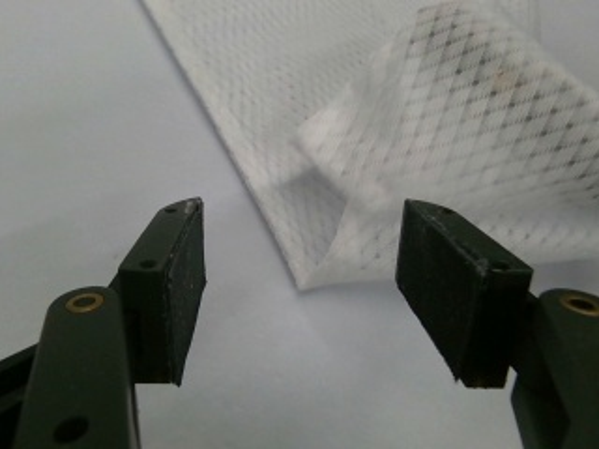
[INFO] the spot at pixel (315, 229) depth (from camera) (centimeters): 17
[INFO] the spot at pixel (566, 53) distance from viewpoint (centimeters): 31
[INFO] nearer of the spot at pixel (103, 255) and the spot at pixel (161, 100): spot at pixel (103, 255)
